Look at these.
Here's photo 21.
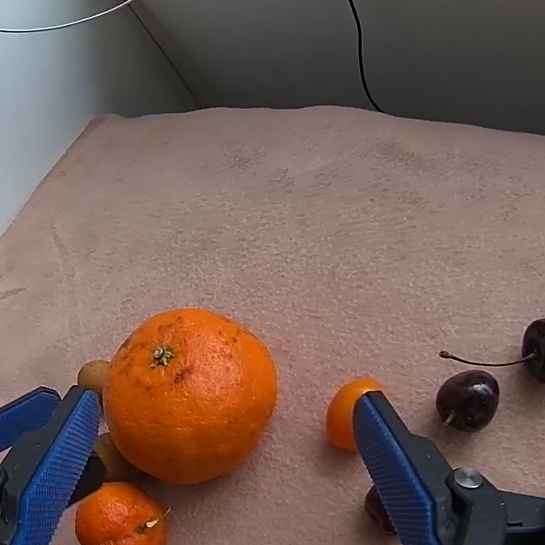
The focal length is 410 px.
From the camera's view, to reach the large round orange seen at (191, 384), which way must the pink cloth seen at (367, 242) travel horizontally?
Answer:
Left
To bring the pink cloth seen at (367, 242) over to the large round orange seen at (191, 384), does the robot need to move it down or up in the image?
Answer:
Down
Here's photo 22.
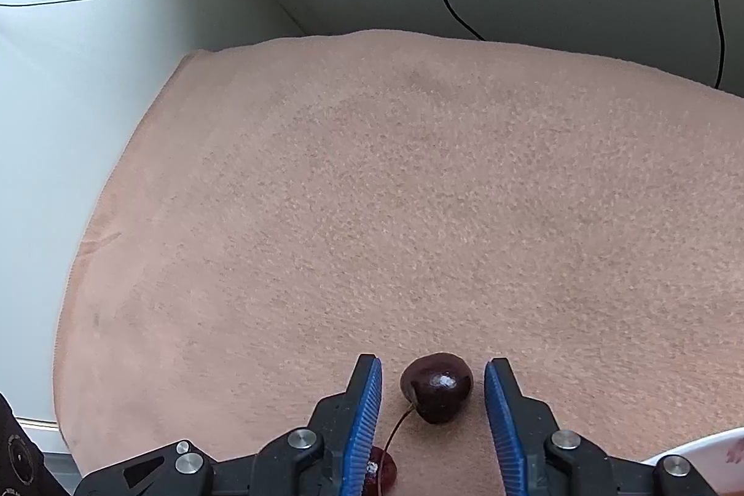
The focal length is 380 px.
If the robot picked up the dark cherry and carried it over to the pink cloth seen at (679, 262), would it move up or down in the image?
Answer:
Up
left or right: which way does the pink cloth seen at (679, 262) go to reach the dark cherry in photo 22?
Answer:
Left
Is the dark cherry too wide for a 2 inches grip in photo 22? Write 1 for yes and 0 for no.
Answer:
0
